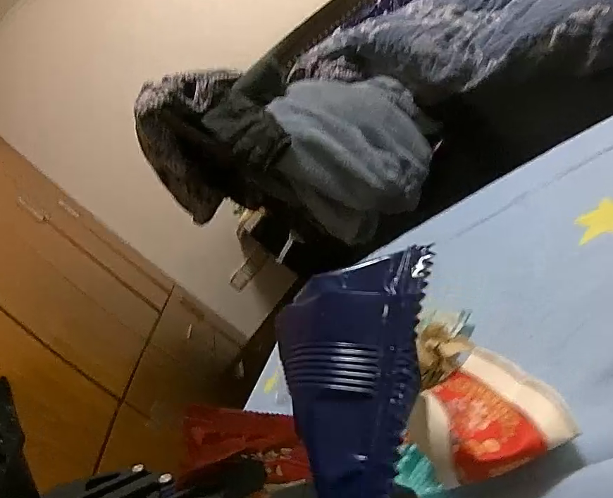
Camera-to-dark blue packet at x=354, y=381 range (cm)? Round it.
8
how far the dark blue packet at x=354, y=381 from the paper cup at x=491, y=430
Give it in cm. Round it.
14
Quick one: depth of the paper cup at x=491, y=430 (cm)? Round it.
18
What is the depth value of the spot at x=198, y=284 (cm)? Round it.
232
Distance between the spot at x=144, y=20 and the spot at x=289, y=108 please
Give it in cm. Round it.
189
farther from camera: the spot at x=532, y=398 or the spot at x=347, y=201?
spot at x=347, y=201
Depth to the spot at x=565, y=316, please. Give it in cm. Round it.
22
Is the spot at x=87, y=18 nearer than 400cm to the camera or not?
Yes
